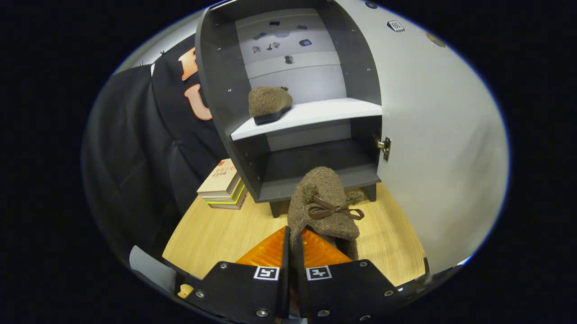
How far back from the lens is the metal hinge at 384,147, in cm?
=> Depth: 27.8 cm.
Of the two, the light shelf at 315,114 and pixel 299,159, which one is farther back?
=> Farther: pixel 299,159
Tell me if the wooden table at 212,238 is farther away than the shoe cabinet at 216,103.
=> Yes
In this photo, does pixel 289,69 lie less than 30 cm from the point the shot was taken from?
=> No
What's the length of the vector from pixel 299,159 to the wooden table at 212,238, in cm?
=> It's about 44.7 cm.
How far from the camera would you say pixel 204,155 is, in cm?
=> Pixel 204,155 sits about 92.8 cm away.
